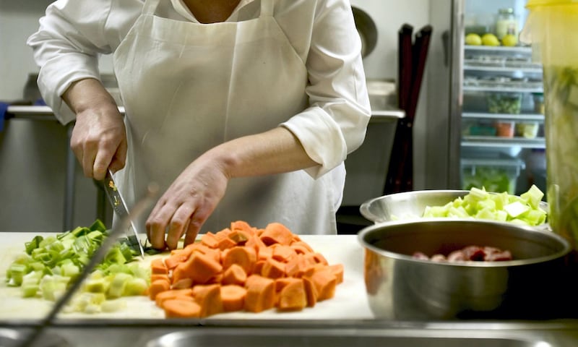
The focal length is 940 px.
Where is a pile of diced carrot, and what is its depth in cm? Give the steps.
Pixel: (243, 274)
Opposite edges: (152, 280), (342, 265)
Apparent size = sqrt((342 - 152)^2 + (280 - 265)^2) = 191 px
Actual size ≈ 25.2 cm
Depth = focal length * actual size / apparent size = 940 * 25.2 / 191 = 124.0 cm
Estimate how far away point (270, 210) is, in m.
1.678
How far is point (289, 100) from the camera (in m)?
1.631
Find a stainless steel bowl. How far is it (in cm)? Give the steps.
Pixel: (462, 279)
Opposite edges: (364, 267), (568, 276)
Apparent size = sqrt((568 - 364)^2 + (276 - 267)^2) = 204 px
Actual size ≈ 23.4 cm
Depth = focal length * actual size / apparent size = 940 * 23.4 / 204 = 107.8 cm
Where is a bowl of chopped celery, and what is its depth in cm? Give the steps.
Pixel: (459, 206)
Opposite edges: (361, 206), (548, 207)
Apparent size = sqrt((548 - 361)^2 + (207 - 206)^2) = 187 px
Actual size ≈ 28.8 cm
Depth = focal length * actual size / apparent size = 940 * 28.8 / 187 = 144.8 cm
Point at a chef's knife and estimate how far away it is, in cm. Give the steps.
Pixel: (121, 209)
Opposite edges: (106, 170), (143, 257)
Apparent size = sqrt((143 - 106)^2 + (257 - 170)^2) = 95 px
Actual size ≈ 15.1 cm
Depth = focal length * actual size / apparent size = 940 * 15.1 / 95 = 149.4 cm
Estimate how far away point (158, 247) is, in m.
1.427
